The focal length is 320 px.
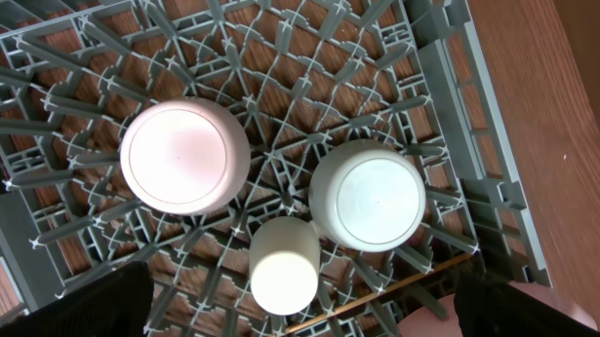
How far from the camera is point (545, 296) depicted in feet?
0.90

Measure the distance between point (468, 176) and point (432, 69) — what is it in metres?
0.13

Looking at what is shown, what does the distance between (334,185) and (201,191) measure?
117 mm

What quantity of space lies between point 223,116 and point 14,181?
20.2 cm

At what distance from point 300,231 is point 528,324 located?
25.7cm

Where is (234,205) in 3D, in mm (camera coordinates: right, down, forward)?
(-73, 42, 358)

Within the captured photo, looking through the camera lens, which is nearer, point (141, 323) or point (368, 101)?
point (141, 323)

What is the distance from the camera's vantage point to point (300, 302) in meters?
0.27

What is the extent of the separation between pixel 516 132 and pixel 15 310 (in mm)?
623

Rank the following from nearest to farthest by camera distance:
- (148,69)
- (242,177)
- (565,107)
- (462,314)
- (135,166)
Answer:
(462,314) → (135,166) → (242,177) → (148,69) → (565,107)

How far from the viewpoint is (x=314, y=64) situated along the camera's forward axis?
353 mm

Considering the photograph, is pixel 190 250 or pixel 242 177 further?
pixel 190 250

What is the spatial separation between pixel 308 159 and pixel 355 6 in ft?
0.60

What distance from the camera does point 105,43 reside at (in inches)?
12.26

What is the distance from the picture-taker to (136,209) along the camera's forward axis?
343 mm

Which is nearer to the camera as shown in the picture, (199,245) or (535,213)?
(199,245)

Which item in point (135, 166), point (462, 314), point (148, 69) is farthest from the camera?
point (148, 69)

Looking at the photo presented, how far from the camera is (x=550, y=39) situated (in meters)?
0.41

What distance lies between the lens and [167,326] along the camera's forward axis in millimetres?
355

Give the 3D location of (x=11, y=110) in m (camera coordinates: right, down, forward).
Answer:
(-0.299, -0.060, 0.330)

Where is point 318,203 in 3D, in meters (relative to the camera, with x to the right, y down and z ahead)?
(0.018, 0.033, 0.304)

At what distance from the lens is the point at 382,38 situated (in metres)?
0.36

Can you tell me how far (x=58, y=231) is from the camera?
1.014 ft
